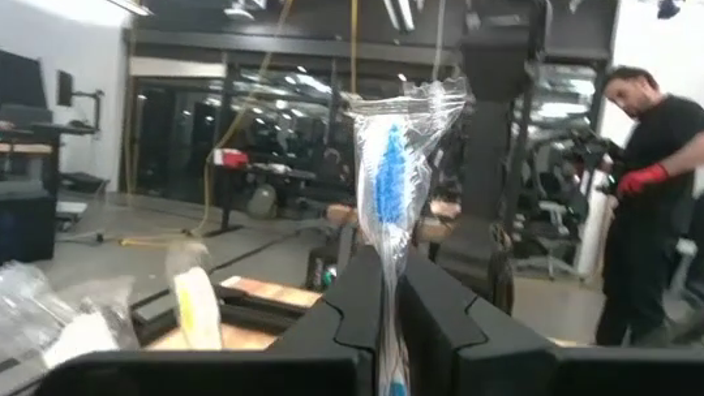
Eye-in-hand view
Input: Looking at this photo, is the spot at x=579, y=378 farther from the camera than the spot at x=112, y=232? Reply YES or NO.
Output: NO
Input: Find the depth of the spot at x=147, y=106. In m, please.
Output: approximately 4.91 m
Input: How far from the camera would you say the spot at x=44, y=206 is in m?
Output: approximately 2.98 m
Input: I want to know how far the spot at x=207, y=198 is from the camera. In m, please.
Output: approximately 4.75 m
